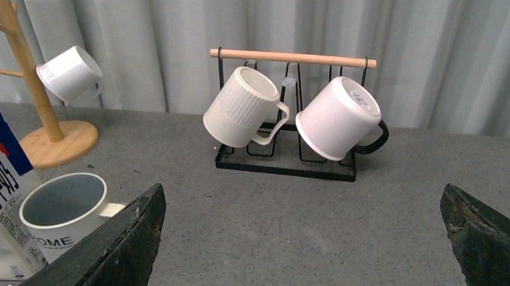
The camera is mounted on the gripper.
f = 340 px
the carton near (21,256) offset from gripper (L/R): left: 0.271 m
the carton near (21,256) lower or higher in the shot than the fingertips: lower
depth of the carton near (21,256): 0.350 m
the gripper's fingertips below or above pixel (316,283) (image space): above
